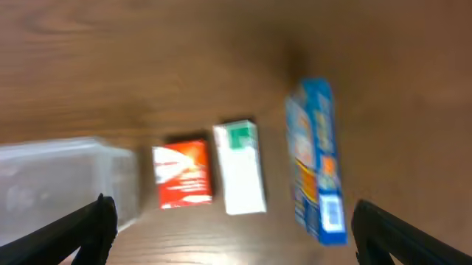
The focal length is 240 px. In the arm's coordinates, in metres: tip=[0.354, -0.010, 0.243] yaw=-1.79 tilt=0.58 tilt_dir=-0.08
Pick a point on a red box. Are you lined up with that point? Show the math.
Red box: pixel (181, 158)
Where the gripper would land: (249, 182)
Error right in the picture ≈ -0.093 m
Error up in the picture ≈ 0.032 m
Picture right, in the arm's axes = (cos(yaw), sin(yaw)) = (cos(-1.79), sin(-1.79)) = (-0.217, -0.976)
Picture up, in the arm's axes = (-sin(yaw), cos(yaw)) = (0.976, -0.217)
Move = error right × picture right + error up × picture up = -0.093 × (-0.217, -0.976) + 0.032 × (0.976, -0.217) = (0.051, 0.084) m
Goal = tip + move = (0.354, -0.010) + (0.051, 0.084) = (0.405, 0.074) m
Distance to move = √(0.051² + 0.084²) = 0.098 m
Lined up (within 0.02 m)? 0.098 ≥ 0.02, so no
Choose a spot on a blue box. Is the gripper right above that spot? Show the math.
Blue box: pixel (308, 103)
Where the gripper would land: (249, 182)
Error right in the picture ≈ 0.063 m
Error up in the picture ≈ 0.088 m
Picture right, in the arm's axes = (cos(yaw), sin(yaw)) = (cos(-1.79), sin(-1.79)) = (-0.217, -0.976)
Picture up, in the arm's axes = (-sin(yaw), cos(yaw)) = (0.976, -0.217)
Move = error right × picture right + error up × picture up = 0.063 × (-0.217, -0.976) + 0.088 × (0.976, -0.217) = (0.072, -0.081) m
Goal = tip + move = (0.354, -0.010) + (0.072, -0.081) = (0.426, -0.091) m
Distance to move = √(0.072² + (-0.081)²) = 0.108 m
Lined up (within 0.02 m)? 0.108 ≥ 0.02, so no
